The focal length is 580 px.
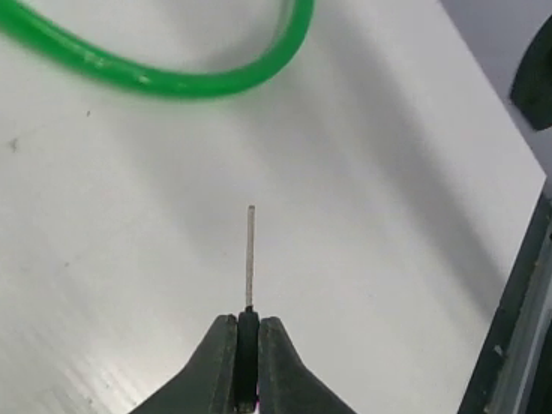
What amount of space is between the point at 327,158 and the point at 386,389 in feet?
0.433

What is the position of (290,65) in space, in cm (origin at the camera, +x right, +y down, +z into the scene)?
(0.8, -8.3, 35.2)

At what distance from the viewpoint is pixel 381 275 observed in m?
0.329

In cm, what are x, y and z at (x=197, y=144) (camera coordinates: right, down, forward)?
(-3.6, -2.8, 27.1)

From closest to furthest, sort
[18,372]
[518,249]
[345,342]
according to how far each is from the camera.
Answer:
1. [18,372]
2. [345,342]
3. [518,249]

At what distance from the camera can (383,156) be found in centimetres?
38.4

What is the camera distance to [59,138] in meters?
0.221

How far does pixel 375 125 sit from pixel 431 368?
0.528 feet

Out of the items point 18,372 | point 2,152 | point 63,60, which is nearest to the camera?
point 18,372

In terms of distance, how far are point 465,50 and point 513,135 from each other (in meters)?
0.094

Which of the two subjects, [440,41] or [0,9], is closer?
[0,9]

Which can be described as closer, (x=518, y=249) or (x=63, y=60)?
(x=63, y=60)

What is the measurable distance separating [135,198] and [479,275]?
0.890 ft

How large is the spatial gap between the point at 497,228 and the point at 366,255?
184 millimetres

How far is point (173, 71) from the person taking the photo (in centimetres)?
28.0

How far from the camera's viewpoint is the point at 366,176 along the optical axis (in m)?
0.359

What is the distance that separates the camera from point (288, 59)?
1.093ft

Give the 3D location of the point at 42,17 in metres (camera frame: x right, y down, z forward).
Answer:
(-0.090, -0.073, 0.229)

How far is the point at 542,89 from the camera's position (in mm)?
173

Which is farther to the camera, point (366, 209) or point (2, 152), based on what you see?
point (366, 209)

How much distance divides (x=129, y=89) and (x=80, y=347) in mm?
115

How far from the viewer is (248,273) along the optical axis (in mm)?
250

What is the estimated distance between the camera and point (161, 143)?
256mm
